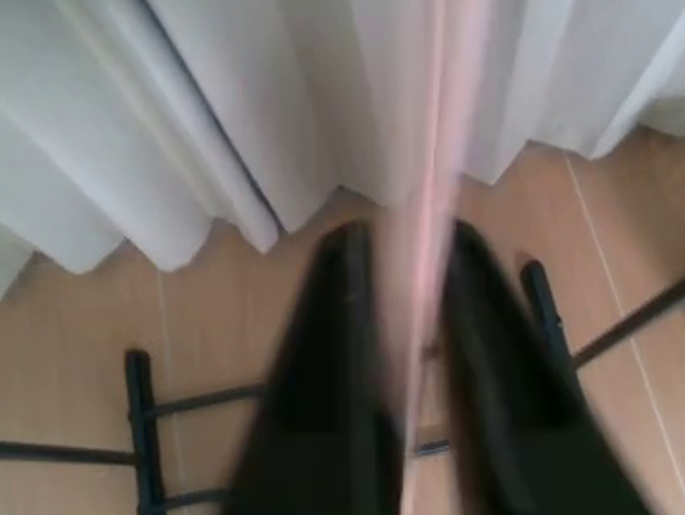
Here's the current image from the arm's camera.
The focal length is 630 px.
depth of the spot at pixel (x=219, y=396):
112 cm
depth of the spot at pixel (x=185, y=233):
114 cm
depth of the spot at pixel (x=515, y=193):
120 cm
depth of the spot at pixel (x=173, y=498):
108 cm
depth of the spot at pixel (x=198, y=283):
121 cm
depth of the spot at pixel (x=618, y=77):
95 cm
